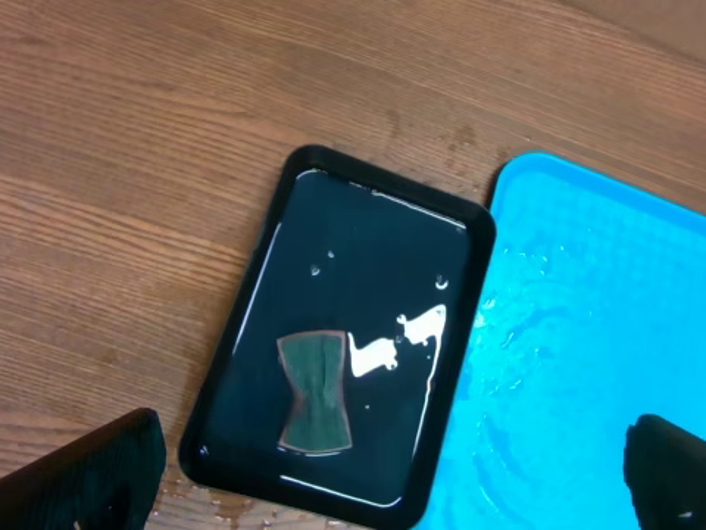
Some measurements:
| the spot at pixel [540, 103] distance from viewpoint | 48 centimeters. |
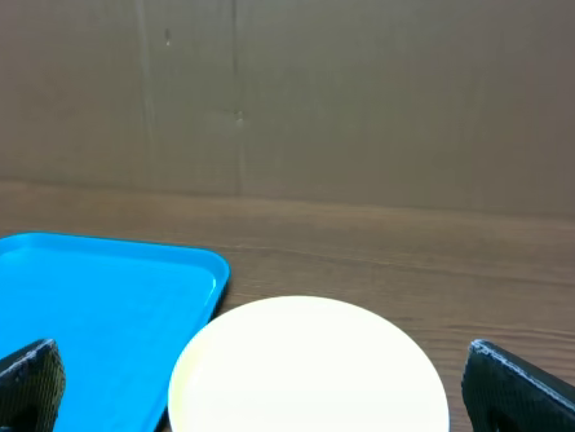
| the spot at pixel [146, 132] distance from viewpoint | 64 centimeters. |
